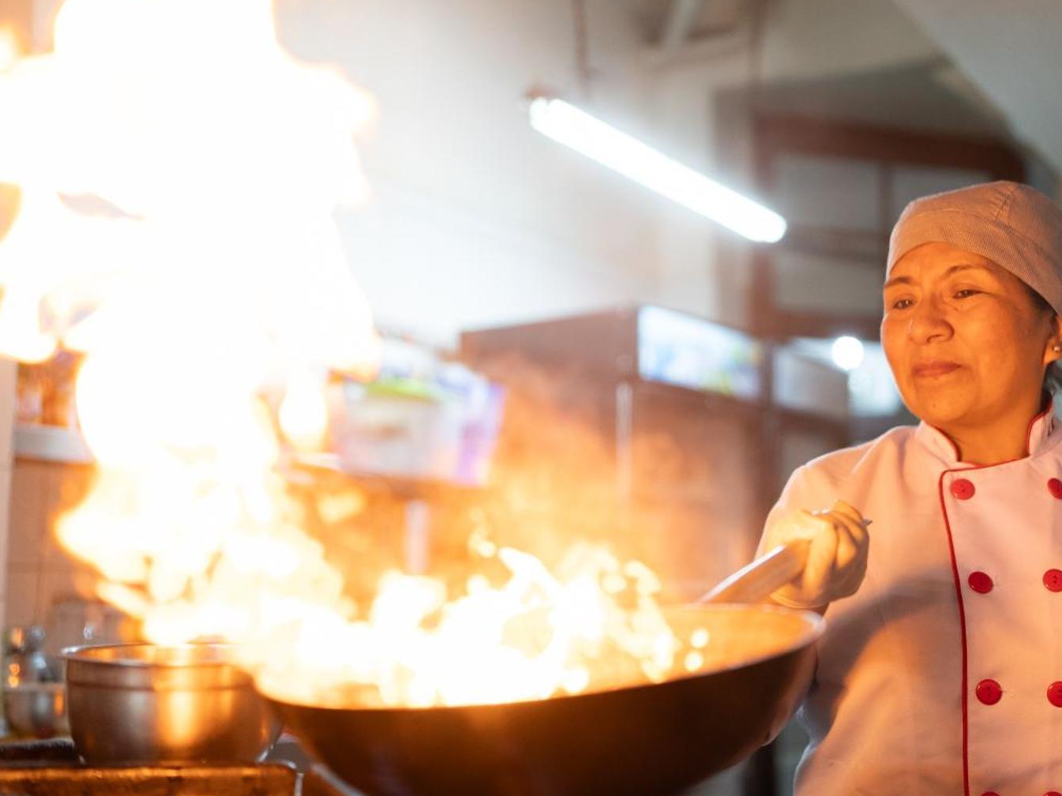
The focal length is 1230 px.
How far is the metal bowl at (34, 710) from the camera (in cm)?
270.7
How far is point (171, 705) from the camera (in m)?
1.215
